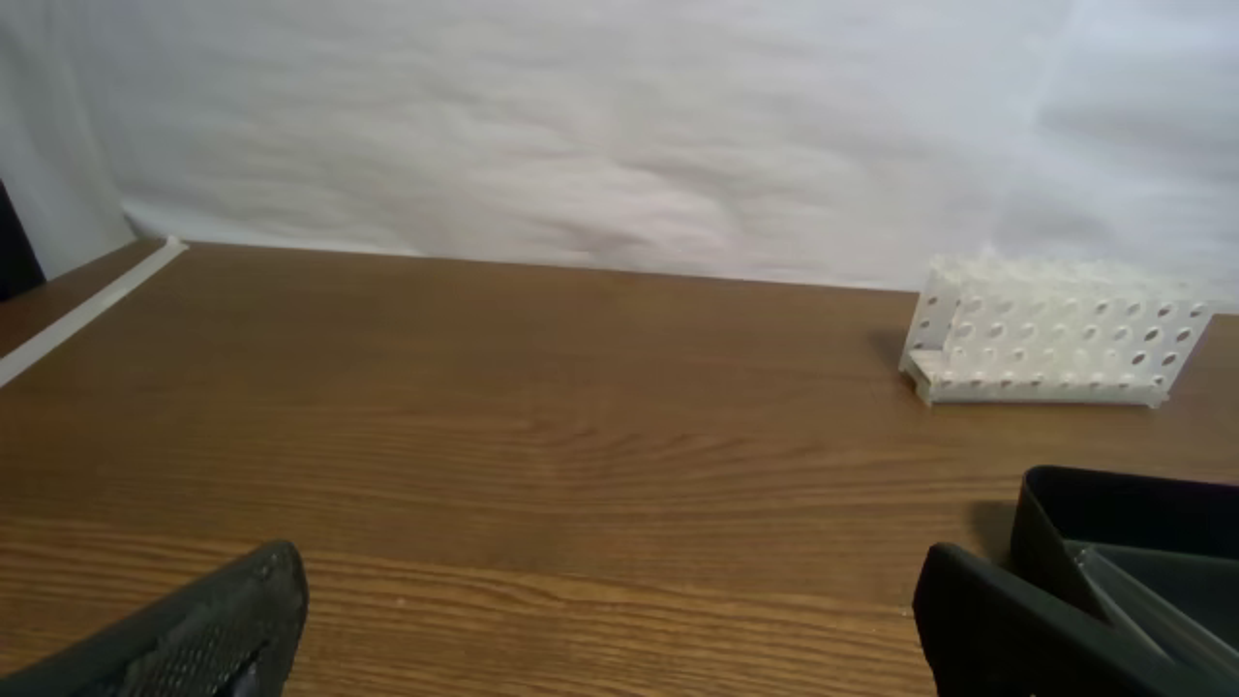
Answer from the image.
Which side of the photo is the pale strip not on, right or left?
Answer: right
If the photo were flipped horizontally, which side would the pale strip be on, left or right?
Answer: right
